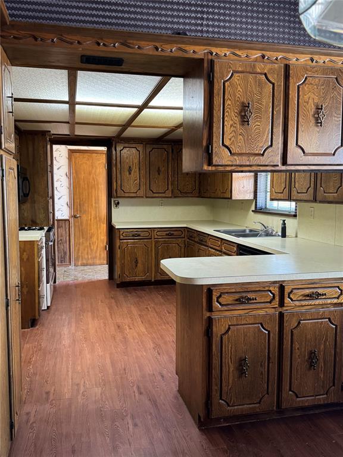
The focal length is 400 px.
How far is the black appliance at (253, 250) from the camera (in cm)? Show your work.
Edges: (237, 254), (272, 254)
Actual span ≈ 33.7 cm
Span in pixels = 272 − 237 = 35 px
Distance = focal length × actual span ÷ span in pixels = 400 × 33.7 ÷ 35 = 385.1 cm
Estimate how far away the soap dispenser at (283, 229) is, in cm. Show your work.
Edges: (283, 219), (283, 238)
Actual span ≈ 18.8 cm
Span in pixels = 238 − 219 = 19 px
Distance = focal length × actual span ÷ span in pixels = 400 × 18.8 ÷ 19 = 395.8 cm
